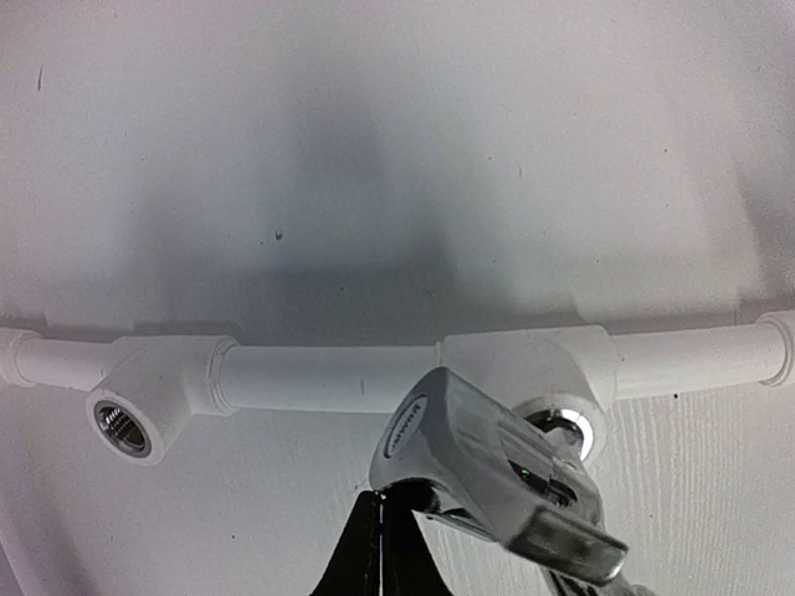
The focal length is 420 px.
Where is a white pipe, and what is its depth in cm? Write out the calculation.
Position in the image: (304, 379)
Endpoints: (328, 348), (328, 410)
Size in the image = 410 - 348 = 62 px
Physical size ≈ 2.3 cm
Distance from the camera = focal length * physical size / size in the image = 420 * 2.3 / 62 = 15.6 cm
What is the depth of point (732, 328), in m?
0.134
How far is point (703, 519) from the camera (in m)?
0.147
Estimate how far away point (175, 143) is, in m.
0.193
